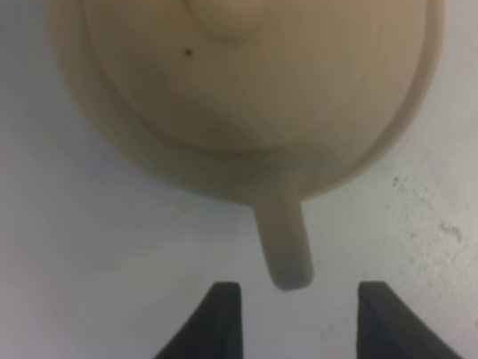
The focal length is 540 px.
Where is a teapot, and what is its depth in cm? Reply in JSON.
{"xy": [241, 53], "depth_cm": 16.5}
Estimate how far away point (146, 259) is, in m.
0.192
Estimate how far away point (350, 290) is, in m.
0.193
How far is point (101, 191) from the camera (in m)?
0.187
